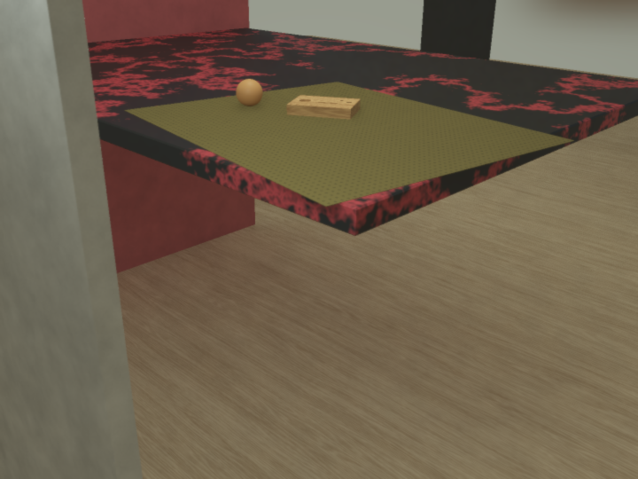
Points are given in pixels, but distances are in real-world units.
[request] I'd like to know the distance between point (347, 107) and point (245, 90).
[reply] 158 millimeters.
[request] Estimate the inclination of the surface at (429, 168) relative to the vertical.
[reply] 90°.
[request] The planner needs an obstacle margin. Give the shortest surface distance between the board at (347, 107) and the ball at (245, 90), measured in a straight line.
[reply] 50 millimeters.
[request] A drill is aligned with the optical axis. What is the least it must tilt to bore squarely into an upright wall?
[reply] 24°.
